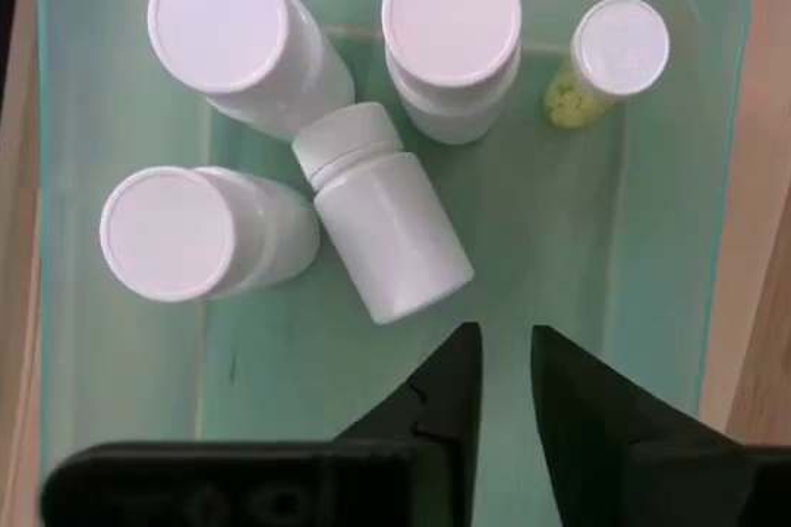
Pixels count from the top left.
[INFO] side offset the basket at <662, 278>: 7 cm right
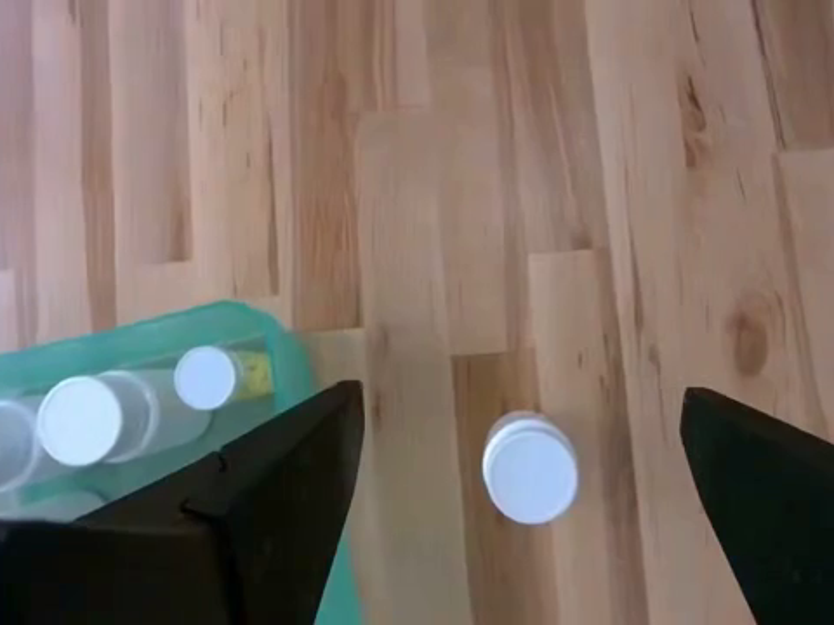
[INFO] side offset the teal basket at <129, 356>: 16 cm left
